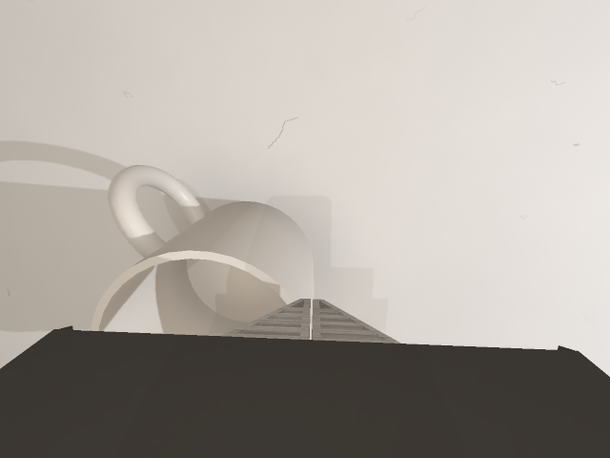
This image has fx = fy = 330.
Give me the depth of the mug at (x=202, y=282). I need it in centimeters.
approximately 21.8 cm
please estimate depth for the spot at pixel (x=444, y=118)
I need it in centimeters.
approximately 19.3 cm
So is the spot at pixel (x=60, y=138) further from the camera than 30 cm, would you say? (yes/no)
no
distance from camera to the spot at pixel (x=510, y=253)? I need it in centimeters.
approximately 21.3 cm
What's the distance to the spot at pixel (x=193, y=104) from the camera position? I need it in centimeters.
approximately 19.4 cm
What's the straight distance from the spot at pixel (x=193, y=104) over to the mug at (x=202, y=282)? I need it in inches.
approximately 4.3 in
